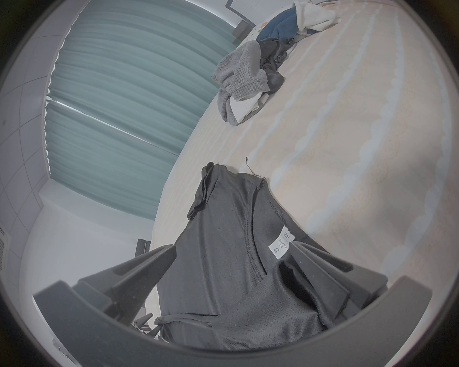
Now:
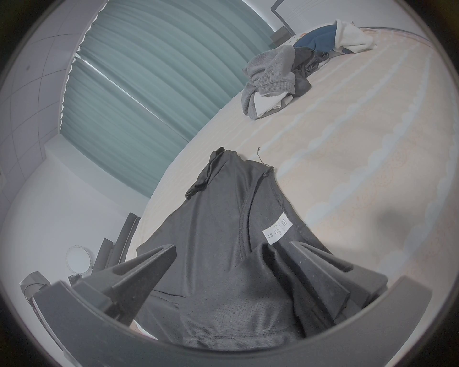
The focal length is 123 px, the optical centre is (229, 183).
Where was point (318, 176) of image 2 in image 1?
[311, 182]
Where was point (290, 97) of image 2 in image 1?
[266, 95]
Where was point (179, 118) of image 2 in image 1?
[163, 135]
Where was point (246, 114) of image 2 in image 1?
[226, 120]
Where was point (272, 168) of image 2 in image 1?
[264, 179]
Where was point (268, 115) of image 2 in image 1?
[248, 118]
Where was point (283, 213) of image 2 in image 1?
[284, 226]
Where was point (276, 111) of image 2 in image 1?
[255, 113]
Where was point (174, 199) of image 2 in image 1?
[178, 220]
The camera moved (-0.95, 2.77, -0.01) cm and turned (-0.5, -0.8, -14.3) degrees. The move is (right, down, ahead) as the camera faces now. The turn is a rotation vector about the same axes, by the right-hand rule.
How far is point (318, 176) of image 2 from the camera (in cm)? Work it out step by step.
In image 1: (311, 182)
Lens distortion: too large to triangulate
Depth by eye ~ 11.9 cm
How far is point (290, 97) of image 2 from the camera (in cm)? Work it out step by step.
In image 1: (266, 95)
Lens distortion: too large to triangulate
Depth by eye ~ 23.8 cm
